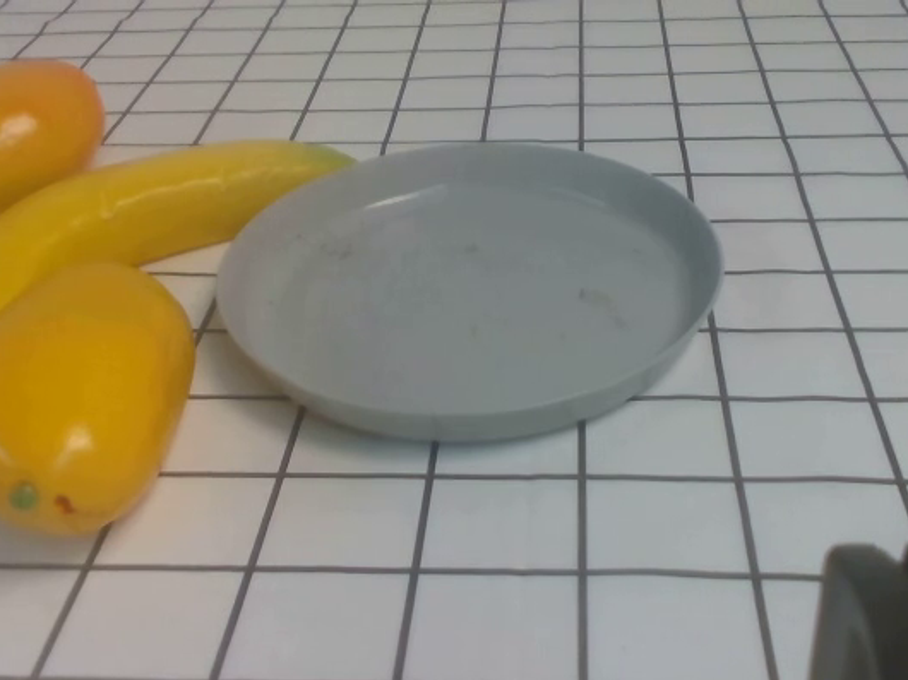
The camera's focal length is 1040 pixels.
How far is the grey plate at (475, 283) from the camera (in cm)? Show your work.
Actual size ≈ 18.8 cm
Edges: (218, 292), (718, 292)
Size in pixels = 718 − 218 = 500 px
Depth = focal length × actual size / size in pixels = 1040 × 18.8 / 500 = 39.1 cm
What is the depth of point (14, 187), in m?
0.440
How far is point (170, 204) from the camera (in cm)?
42.4
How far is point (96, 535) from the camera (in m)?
0.325
